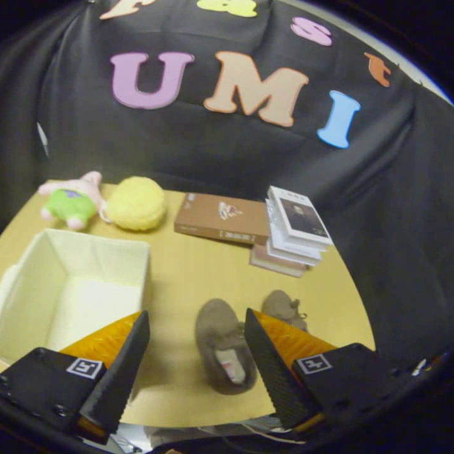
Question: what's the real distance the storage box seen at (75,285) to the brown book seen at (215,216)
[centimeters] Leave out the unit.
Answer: 42.6

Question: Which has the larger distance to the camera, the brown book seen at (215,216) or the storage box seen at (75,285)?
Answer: brown book

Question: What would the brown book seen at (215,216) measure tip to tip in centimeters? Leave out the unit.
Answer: 26.7

